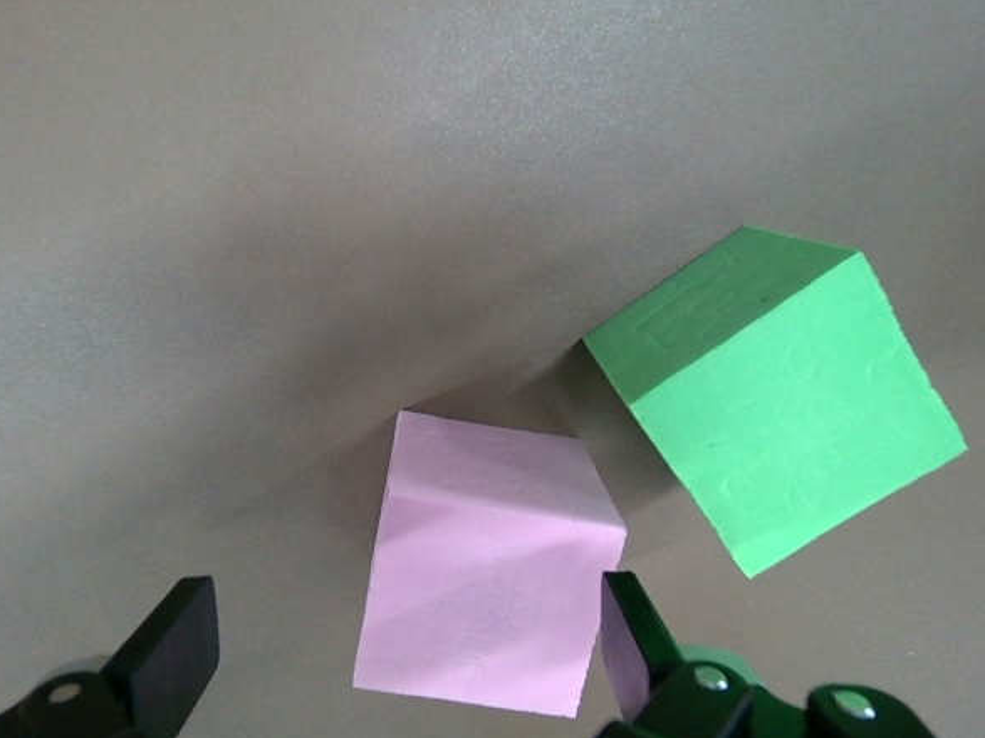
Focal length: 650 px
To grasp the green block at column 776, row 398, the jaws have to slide right.
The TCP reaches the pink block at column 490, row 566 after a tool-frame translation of 2.1 centimeters right, 0.4 centimeters up and 0.2 centimeters forward.
